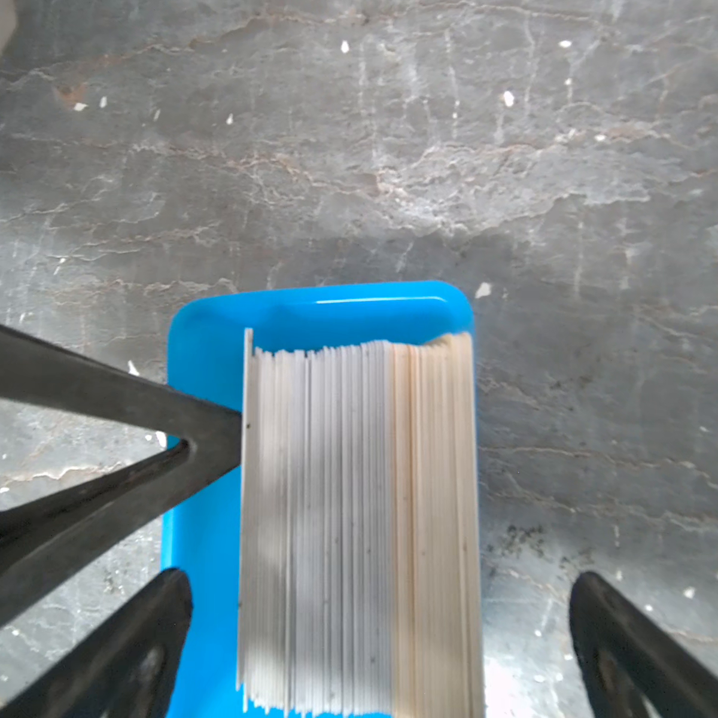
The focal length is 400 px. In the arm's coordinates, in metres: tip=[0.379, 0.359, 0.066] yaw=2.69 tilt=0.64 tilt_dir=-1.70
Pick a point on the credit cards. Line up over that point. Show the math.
Credit cards: pixel (359, 497)
Where the gripper would land: (380, 583)
Offset right in the image ≈ -0.005 m
Offset up in the image ≈ 0.019 m
Image right, in the arm's axes = (cos(yaw), sin(yaw)) = (cos(2.69), sin(2.69)) = (-0.900, 0.436)
Image up, in the arm's axes = (-sin(yaw), cos(yaw)) = (-0.436, -0.900)
Move = offset right · image right + offset up · image up = -0.005 · (-0.900, 0.436) + 0.019 · (-0.436, -0.900) = (-0.004, -0.019) m
New position = tip + move = (0.379, 0.359) + (-0.004, -0.019) = (0.375, 0.340) m
Length of the move = √((-0.004)² + (-0.019)²) = 0.019 m
Lined up to begin with (within 0.02 m)? 0.019 < 0.02, so yes
